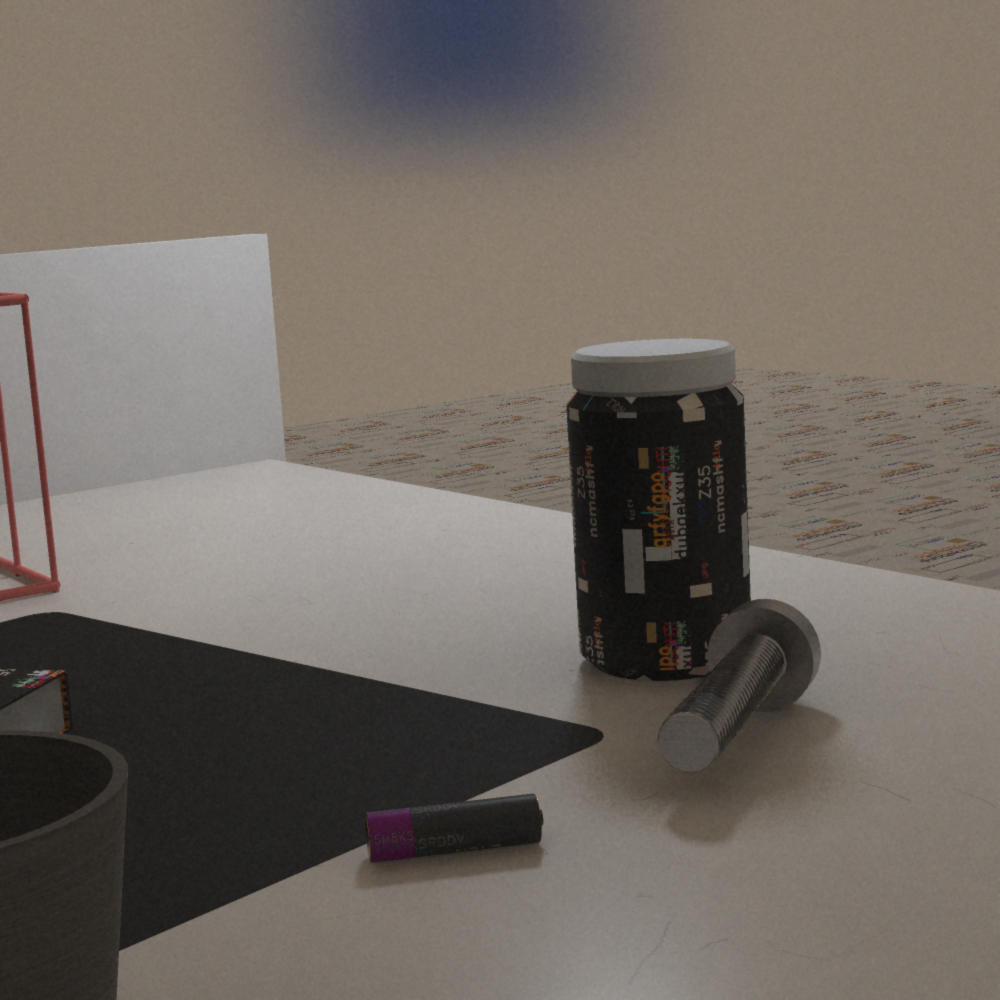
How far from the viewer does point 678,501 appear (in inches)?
25.65

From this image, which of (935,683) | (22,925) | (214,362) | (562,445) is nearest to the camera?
(22,925)

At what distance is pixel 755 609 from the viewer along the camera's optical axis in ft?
2.033

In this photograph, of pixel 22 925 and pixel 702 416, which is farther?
pixel 702 416

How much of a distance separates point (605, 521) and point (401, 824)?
0.621 ft

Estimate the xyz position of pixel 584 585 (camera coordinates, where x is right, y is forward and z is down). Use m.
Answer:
(0.032, 0.678, 0.033)

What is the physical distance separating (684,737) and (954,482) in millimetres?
3800

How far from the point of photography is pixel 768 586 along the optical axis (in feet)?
2.643

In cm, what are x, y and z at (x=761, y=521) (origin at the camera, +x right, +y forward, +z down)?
(57.5, 389.0, 4.7)

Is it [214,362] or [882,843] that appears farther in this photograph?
[214,362]

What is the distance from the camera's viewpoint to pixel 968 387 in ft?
18.966

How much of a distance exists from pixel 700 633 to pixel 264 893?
8.97 inches

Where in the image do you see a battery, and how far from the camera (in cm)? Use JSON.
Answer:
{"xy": [453, 827], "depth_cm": 50.7}

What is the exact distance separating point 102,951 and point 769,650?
31.8 centimetres

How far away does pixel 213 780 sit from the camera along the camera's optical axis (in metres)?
0.589

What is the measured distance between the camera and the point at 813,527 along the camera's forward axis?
379.6 cm

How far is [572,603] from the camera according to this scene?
0.797 metres

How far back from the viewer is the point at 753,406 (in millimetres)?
5649
